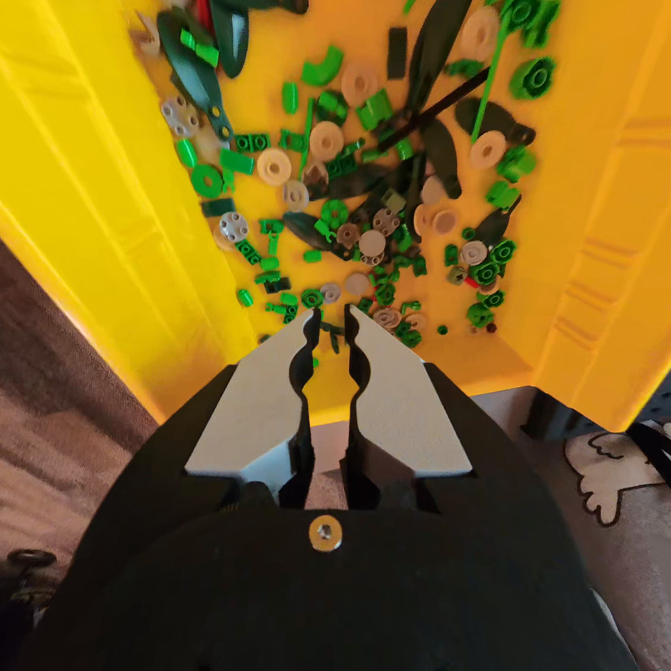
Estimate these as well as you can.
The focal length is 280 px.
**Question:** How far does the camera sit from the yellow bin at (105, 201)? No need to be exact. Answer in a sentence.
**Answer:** The camera sees the yellow bin at (105, 201) at a depth of 4 in.

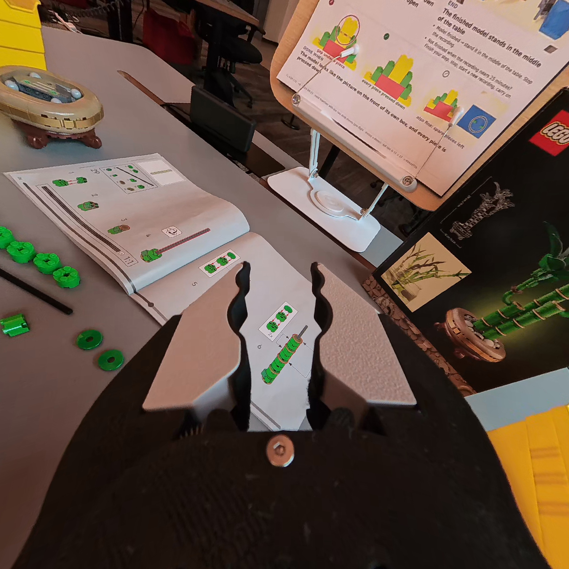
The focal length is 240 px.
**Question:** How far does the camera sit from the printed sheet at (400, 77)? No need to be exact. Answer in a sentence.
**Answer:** The camera sees the printed sheet at (400, 77) at a depth of 12 in.

